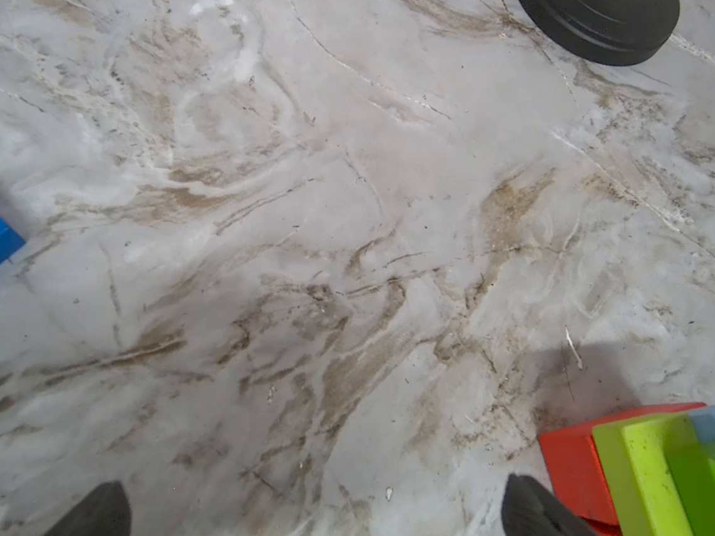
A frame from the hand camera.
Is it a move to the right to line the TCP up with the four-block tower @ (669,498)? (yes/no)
yes
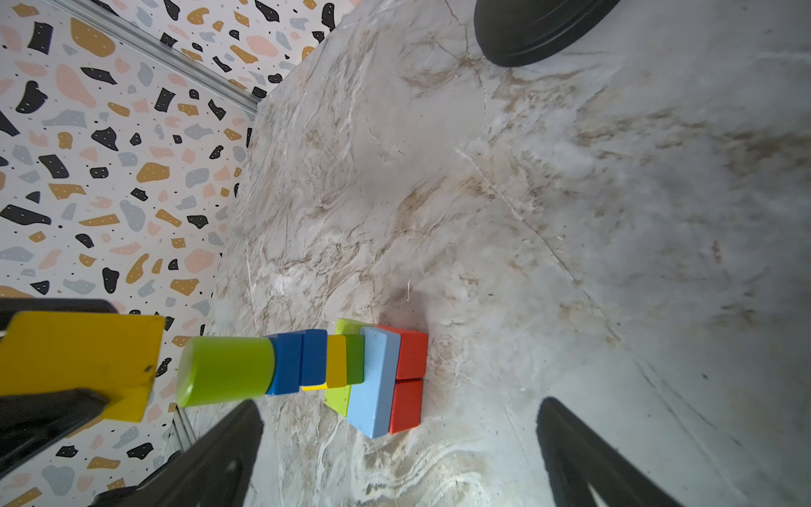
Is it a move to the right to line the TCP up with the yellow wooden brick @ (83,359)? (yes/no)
no
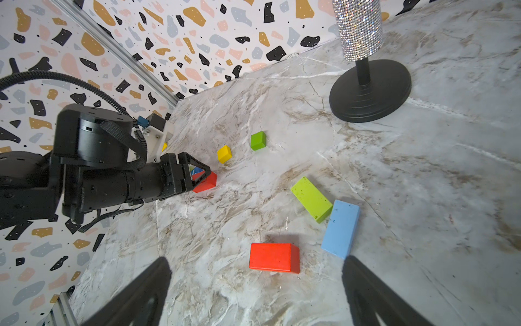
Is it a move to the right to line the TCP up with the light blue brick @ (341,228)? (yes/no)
yes
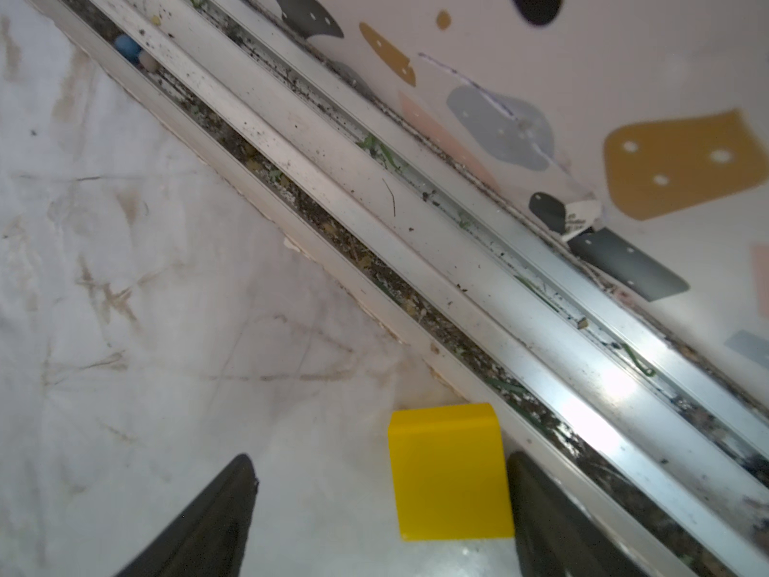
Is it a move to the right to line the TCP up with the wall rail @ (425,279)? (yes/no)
yes
